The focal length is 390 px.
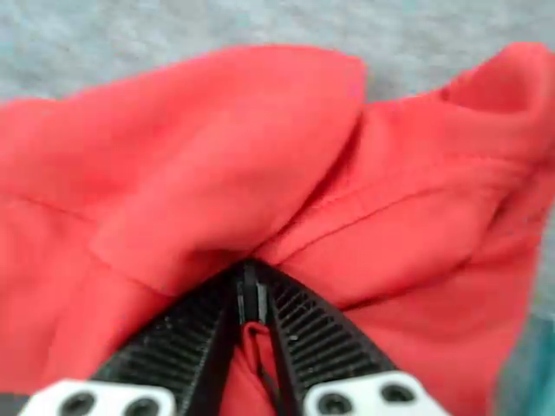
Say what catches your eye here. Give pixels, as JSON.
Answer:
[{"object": "crumpled red shirt", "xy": [218, 156]}]

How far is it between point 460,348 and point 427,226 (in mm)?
36

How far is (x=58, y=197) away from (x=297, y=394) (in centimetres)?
10.2

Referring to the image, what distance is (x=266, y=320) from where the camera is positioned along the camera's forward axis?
113 millimetres

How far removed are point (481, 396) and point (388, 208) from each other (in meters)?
0.059

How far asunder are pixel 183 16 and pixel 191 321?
0.357 feet

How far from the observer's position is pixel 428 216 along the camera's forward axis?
11.8cm

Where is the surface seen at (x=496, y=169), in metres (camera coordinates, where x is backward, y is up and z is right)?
(-0.116, 0.010, 0.067)

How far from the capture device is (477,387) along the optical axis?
112 millimetres

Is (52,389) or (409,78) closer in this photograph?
(52,389)

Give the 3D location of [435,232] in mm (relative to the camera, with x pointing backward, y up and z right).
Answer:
(-115, -8, 49)

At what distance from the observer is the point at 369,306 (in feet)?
0.393

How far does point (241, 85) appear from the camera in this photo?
126 millimetres

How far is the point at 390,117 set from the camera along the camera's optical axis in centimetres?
13.0

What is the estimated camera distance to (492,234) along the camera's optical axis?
0.396 ft

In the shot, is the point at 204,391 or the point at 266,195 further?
the point at 266,195

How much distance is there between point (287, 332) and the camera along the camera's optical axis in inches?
3.72

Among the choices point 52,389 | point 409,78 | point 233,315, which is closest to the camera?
point 52,389
